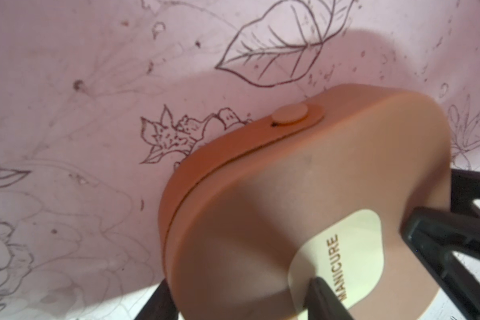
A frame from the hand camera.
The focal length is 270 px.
Determine the lateral and vertical displacement of the end effector required to align it with the brown case at (275, 180) in the gripper's frame. Answer in centimeters.
0.8 centimeters to the right, then 4.5 centimeters up

Determine the lateral and vertical displacement of the end effector required to align it with the cream MANICURE label at (342, 255) in the gripper's frame. Answer in centimeters.
3.4 centimeters to the right, then 1.3 centimeters up

